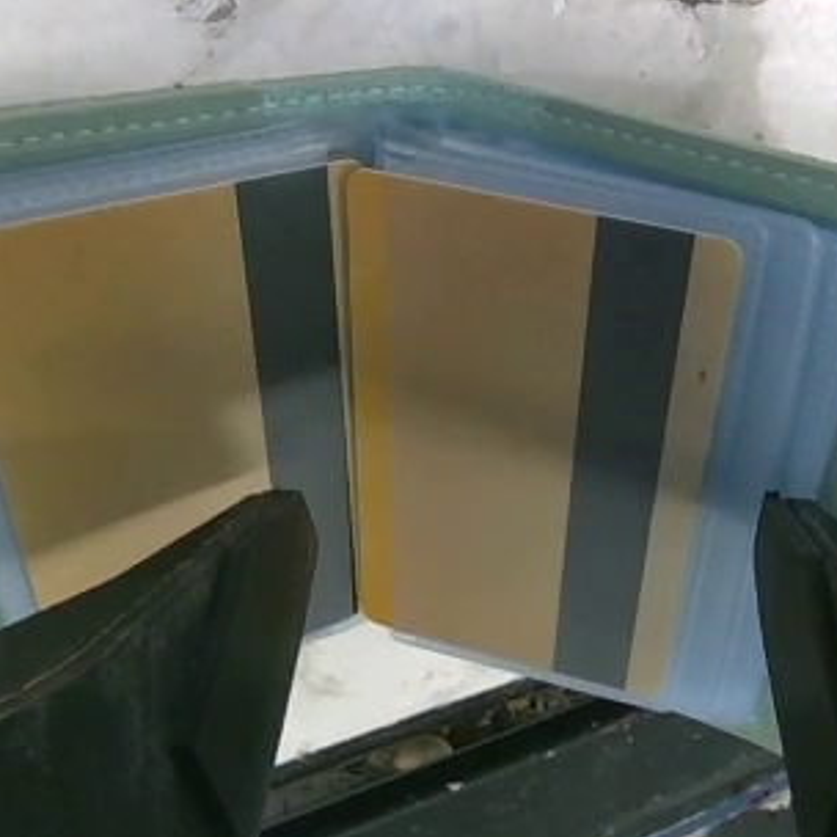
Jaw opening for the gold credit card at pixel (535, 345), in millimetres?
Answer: Approximately 53mm.
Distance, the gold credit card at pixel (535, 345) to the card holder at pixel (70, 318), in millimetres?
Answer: Approximately 60mm.
